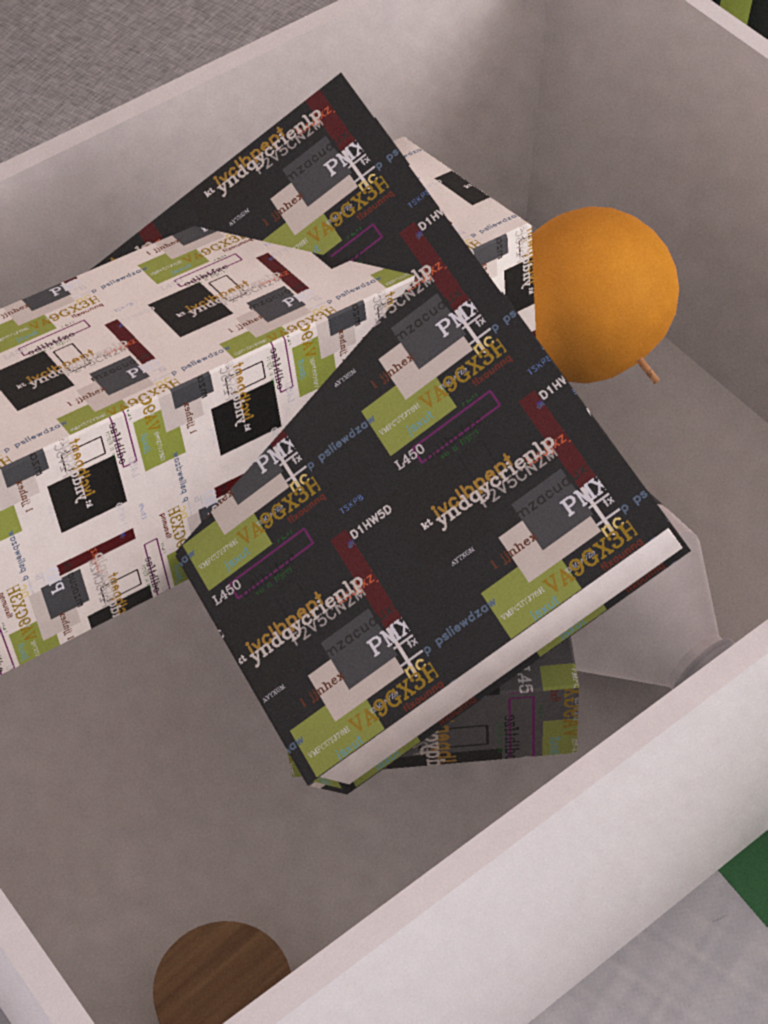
I'd like the distance from the camera to the book located at (403, 471).
about 49.6 centimeters
Now determine: point (606, 387) or point (197, 250), which is farther from the camera?
point (606, 387)
Of point (388, 403) and point (607, 77), which one is farther from the camera?
point (607, 77)
Estimate depth: point (542, 943).
about 51.3 centimeters
Compute the depth of point (98, 372) in camera coordinates.
about 49.0 centimeters
camera to point (106, 679) distance pls
about 64.8 centimeters
Taking depth into account, what's the distance between point (606, 387) and the book located at (403, 471)?
about 26.2 centimeters
